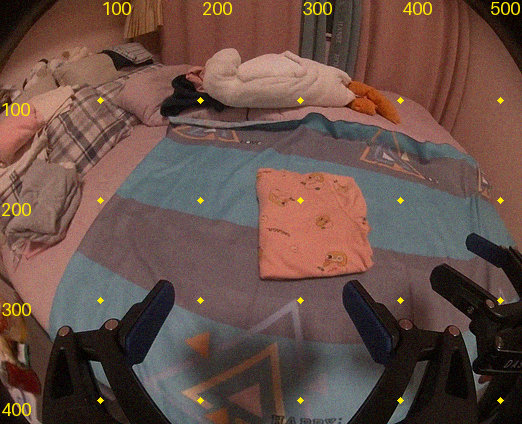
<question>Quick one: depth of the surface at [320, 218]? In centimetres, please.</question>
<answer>Around 30.6 centimeters.</answer>
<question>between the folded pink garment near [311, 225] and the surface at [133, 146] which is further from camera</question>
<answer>The surface at [133, 146].</answer>
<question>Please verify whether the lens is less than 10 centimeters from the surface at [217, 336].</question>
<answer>No.</answer>
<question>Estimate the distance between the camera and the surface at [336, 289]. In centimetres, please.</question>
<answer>Around 25.3 centimeters.</answer>
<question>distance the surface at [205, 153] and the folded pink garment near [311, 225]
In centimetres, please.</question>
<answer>Around 34.6 centimeters.</answer>
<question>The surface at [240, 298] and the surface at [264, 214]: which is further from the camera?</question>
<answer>The surface at [264, 214].</answer>
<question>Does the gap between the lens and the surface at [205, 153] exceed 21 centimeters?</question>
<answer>Yes.</answer>
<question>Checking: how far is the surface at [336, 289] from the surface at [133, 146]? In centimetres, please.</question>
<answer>Around 70.7 centimeters.</answer>
